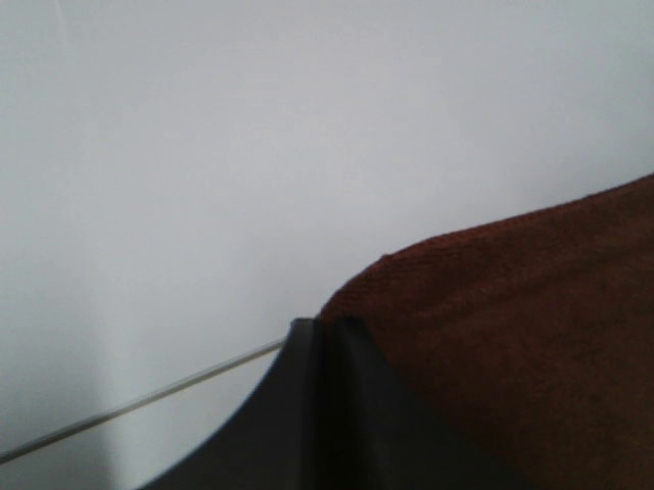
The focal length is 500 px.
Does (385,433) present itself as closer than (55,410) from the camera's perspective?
Yes

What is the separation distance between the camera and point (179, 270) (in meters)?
0.30

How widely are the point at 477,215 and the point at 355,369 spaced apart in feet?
0.76

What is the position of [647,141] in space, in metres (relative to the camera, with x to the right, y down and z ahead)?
(0.211, -0.053, 0.333)

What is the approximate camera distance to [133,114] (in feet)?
1.30

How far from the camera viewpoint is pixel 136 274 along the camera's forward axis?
29.8 centimetres

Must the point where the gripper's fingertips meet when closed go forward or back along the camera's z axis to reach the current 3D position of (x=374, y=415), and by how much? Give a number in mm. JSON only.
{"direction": "back", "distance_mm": 44}

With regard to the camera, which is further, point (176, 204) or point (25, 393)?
point (176, 204)

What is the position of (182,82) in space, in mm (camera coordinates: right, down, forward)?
(-118, -117, 421)

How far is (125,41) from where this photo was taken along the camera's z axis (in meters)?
0.47

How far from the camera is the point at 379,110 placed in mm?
377

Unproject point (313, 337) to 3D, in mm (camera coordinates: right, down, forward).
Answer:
(-2, 24, 105)

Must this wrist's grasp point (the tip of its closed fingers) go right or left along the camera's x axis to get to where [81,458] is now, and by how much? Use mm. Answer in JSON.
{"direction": "left", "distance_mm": 112}

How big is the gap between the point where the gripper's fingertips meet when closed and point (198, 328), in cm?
16.9

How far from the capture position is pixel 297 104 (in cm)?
38.9

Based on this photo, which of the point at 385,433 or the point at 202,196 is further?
the point at 202,196

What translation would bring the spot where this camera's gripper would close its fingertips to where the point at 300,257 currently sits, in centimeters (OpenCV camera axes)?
(-1.4, -1.1, 17.6)

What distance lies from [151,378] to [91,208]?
0.443 feet

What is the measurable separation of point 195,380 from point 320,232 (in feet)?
0.36

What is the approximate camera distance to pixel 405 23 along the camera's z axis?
45.0cm

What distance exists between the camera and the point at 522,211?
1.001 feet

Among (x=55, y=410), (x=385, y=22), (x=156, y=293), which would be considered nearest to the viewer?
(x=55, y=410)

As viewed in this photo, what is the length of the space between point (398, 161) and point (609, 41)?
21.6cm

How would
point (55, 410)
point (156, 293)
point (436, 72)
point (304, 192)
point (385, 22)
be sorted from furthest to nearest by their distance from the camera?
point (385, 22)
point (436, 72)
point (304, 192)
point (156, 293)
point (55, 410)

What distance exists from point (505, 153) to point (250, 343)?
8.11 inches

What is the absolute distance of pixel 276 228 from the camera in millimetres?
313

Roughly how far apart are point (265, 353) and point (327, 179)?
126 mm
